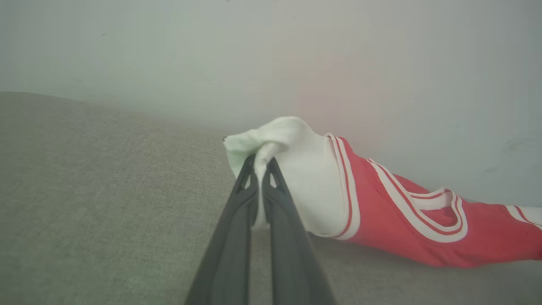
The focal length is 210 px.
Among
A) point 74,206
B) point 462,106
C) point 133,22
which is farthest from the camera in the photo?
point 462,106

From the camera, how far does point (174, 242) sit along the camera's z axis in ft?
0.54

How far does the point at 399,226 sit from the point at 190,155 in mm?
236

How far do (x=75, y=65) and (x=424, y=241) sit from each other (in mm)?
632

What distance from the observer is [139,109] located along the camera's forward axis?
17.93 inches

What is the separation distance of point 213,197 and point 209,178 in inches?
1.15

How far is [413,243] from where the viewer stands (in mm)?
179

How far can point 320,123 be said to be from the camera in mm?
482

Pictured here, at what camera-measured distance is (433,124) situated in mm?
490

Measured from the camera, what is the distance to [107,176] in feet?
0.64

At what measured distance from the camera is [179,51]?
1.276ft

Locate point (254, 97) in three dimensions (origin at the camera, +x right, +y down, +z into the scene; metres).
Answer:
(-0.032, -0.104, 0.442)

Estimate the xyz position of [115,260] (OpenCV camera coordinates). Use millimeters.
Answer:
(-110, 82, 142)

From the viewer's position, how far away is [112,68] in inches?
15.92

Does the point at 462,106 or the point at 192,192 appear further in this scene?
the point at 462,106

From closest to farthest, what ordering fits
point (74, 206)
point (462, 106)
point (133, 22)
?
point (74, 206) → point (133, 22) → point (462, 106)

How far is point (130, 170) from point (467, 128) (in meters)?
0.71

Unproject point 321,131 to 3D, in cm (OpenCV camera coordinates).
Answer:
(12.3, -3.4, 49.6)

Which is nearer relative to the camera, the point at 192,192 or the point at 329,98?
the point at 192,192

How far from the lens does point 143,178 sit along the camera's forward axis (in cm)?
20.6

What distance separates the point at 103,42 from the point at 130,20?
0.07 m

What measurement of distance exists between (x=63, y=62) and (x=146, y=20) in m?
0.21

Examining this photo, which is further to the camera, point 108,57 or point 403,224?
point 108,57
